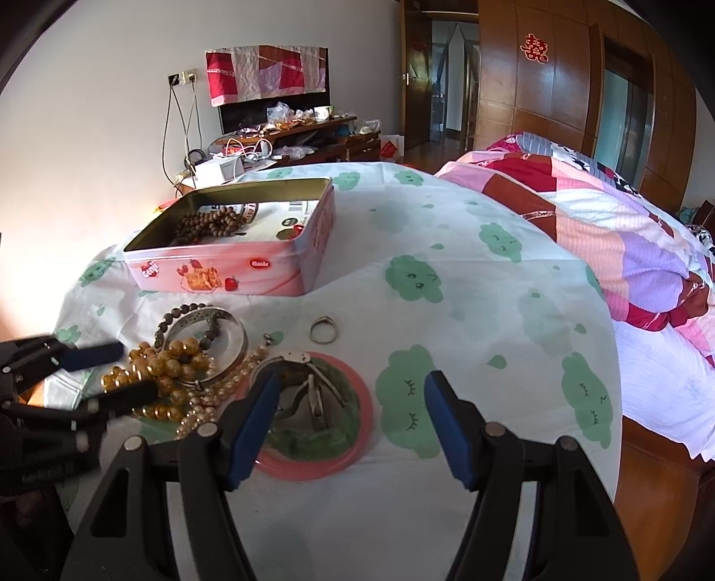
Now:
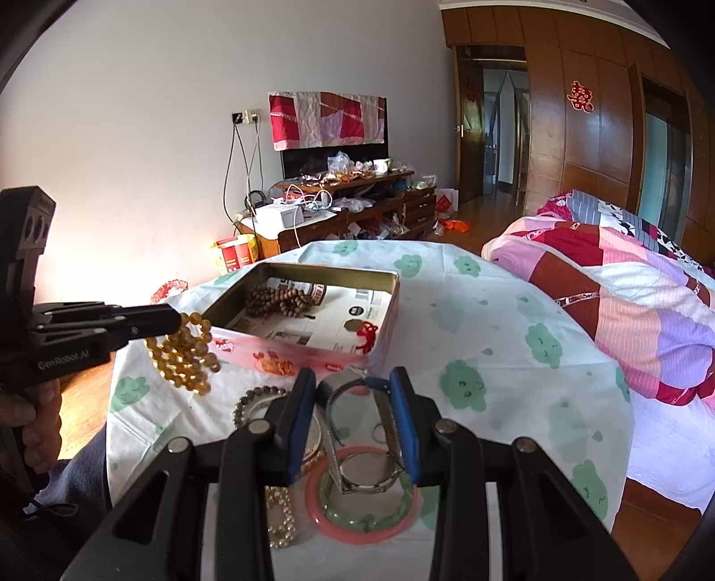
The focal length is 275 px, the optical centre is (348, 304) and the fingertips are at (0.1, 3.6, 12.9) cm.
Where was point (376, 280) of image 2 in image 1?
[309, 190]
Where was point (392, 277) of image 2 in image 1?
[325, 182]
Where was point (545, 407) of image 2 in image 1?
[513, 299]
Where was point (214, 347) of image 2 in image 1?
[141, 275]
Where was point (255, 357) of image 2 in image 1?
[180, 274]
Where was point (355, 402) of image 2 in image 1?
[289, 305]
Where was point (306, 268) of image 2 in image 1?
[235, 188]
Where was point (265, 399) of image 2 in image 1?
[191, 316]
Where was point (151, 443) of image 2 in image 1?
[80, 389]
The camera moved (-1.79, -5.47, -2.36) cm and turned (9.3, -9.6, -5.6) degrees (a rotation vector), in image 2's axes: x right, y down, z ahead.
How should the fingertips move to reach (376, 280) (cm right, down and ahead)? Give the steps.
In image 1: (309, 190)
Lens distortion: too large to triangulate
Depth ≈ 33.8 cm
Right of the camera = (x - centre x) × depth / focal length = (376 - 348) × 33.8 / 275 = 3.4 cm
Down from the camera = (y - centre y) × depth / focal length = (280 - 304) × 33.8 / 275 = -2.9 cm
Offset = (right, down, depth) - fingertips = (3.4, -2.9, 33.8) - (0.1, 3.6, 12.9) = (3.3, -6.5, 20.9) cm
Between the fingers? no
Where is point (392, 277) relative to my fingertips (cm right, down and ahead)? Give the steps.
In image 1: (325, 182)
Lens distortion: too large to triangulate
Depth ≈ 32.5 cm
Right of the camera = (x - centre x) × depth / focal length = (392 - 348) × 32.5 / 275 = 5.2 cm
Down from the camera = (y - centre y) × depth / focal length = (277 - 304) × 32.5 / 275 = -3.2 cm
Offset = (right, down, depth) - fingertips = (5.2, -3.2, 32.5) - (0.1, 3.6, 12.9) = (5.1, -6.8, 19.6) cm
Between the fingers? no
